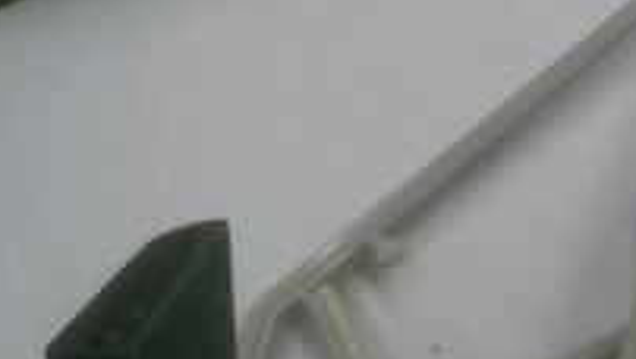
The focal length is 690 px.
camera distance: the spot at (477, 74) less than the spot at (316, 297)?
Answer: no
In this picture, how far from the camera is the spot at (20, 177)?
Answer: 26.5 cm
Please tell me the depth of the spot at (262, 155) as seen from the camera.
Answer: 25.7 cm
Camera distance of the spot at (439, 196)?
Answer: 23.3 cm
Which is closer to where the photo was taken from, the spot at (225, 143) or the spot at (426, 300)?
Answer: the spot at (426, 300)
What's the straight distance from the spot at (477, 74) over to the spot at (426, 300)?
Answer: 10.7 cm
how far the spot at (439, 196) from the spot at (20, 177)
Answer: 15.4 cm
